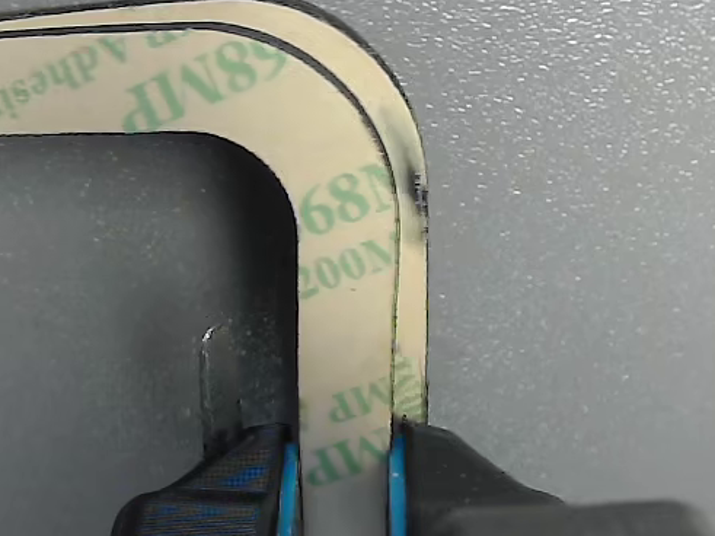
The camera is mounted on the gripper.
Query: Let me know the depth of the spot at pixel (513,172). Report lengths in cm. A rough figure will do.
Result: about 14 centimeters
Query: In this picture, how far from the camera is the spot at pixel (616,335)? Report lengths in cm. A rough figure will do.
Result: about 15 centimeters
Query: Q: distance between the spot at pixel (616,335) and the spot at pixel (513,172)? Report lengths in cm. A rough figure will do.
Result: about 3 centimeters
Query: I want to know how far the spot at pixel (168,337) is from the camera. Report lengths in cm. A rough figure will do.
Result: about 15 centimeters
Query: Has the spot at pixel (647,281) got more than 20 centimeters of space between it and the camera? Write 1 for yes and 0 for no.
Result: 0
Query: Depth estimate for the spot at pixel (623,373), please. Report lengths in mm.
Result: about 153 millimeters
